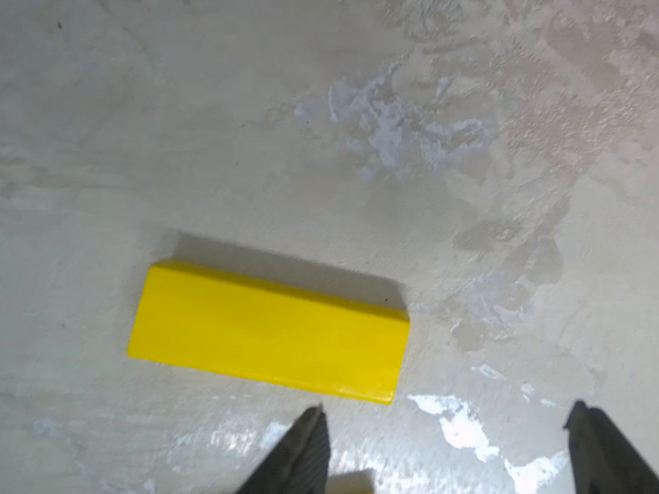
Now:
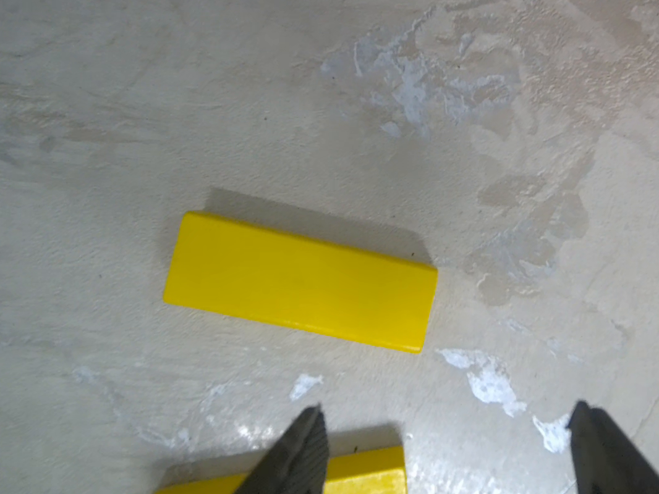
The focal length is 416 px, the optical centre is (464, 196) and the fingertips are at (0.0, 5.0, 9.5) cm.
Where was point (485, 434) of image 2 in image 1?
[457, 480]
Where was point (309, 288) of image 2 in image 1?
[278, 340]
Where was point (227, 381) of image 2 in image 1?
[195, 431]
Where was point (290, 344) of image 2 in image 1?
[260, 392]
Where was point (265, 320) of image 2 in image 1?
[232, 372]
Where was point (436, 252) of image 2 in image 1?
[409, 298]
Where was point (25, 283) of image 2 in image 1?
out of view
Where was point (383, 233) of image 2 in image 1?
[356, 279]
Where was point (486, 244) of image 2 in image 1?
[461, 289]
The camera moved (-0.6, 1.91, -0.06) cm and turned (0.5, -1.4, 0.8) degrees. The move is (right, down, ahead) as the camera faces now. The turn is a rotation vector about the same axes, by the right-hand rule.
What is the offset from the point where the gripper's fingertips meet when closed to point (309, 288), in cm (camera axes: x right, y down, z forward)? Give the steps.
Same point in image 1: (278, 340)
Lens distortion: small
With the camera's turn undone = (278, 340) rotated by (-0.5, 1.4, -0.8) degrees = (292, 345)
Shift in y = 345 - 288 = 57 px
Pixels from centre = 345 - 196 = 149 px
Depth = (focal length * move down - pixels from centre * move ahead) / shift = (416 * 1.91 - 149 * (-0.06)) / 57 = (794.56 - (-8.94)) / 57 = 803.5 / 57 = 14.1 cm
Right of the camera: about -5.2 cm
Down from the camera: about 2.9 cm
From the fingertips = (right, down, depth) - fingertips = (-5.2, 2.9, 14.1) - (0.0, 5.0, 9.5) = (-5.2, -2.1, 4.6) cm
If I closed now, would that point be between the fingertips? no
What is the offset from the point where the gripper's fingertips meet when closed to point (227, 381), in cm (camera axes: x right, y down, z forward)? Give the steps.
Same point in image 1: (195, 431)
Lens distortion: small
With the camera's turn undone = (195, 431) rotated by (-0.5, 1.4, -0.8) degrees = (211, 436)
Shift in y = 436 - 381 = 55 px
Pixels from centre = 436 - 196 = 240 px
Depth = (focal length * move down - pixels from centre * move ahead) / shift = (416 * 1.91 - 240 * (-0.06)) / 55 = (794.56 - (-14.4)) / 55 = 808.96 / 55 = 14.7 cm
Right of the camera: about -8.4 cm
Down from the camera: about 6.1 cm
From the fingertips = (right, down, depth) - fingertips = (-8.4, 6.1, 14.7) - (0.0, 5.0, 9.5) = (-8.4, 1.1, 5.2) cm
If I closed now, would that point be between the fingertips? no
